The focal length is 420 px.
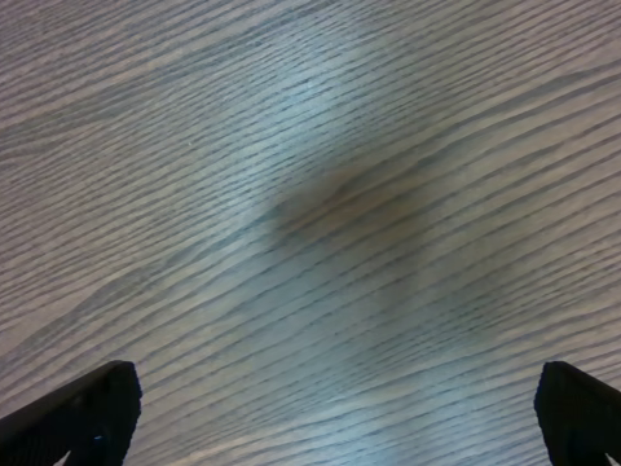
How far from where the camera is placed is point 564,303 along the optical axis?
0.228 metres

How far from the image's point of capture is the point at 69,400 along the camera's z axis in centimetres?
7.5

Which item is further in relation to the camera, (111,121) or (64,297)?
(64,297)

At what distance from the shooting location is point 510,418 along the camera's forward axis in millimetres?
245

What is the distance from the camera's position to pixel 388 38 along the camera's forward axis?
206 mm

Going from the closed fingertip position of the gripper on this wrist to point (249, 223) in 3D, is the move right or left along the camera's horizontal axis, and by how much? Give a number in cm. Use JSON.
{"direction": "left", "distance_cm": 3.8}

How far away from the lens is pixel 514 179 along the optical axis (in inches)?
8.50

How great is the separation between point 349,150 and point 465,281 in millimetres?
96

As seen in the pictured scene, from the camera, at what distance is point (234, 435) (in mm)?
260

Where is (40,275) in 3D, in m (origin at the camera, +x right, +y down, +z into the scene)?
(-0.154, 0.024, 0.247)

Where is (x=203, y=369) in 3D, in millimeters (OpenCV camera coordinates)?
(-63, 81, 252)

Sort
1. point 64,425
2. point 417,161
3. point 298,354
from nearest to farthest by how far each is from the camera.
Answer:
point 64,425
point 417,161
point 298,354

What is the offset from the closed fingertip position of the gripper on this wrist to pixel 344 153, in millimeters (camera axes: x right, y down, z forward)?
(14, -76, 125)

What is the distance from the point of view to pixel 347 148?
219mm

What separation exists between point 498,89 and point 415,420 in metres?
0.193

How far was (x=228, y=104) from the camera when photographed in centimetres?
21.9

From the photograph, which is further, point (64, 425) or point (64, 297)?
point (64, 297)

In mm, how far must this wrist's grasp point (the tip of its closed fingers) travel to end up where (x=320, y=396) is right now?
168

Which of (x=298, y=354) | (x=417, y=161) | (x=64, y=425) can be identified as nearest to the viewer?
(x=64, y=425)

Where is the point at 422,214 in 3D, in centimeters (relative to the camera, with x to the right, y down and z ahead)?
(6.1, -1.0, 22.3)

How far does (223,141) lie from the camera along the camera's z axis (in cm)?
22.3

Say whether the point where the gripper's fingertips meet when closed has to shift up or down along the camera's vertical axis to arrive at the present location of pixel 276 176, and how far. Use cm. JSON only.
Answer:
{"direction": "up", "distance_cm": 6.4}

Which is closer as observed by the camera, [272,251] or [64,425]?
[64,425]

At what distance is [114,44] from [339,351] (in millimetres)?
203

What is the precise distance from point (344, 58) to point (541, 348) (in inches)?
7.67

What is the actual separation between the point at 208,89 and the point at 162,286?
4.39 inches

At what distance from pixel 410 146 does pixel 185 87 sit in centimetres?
12.0
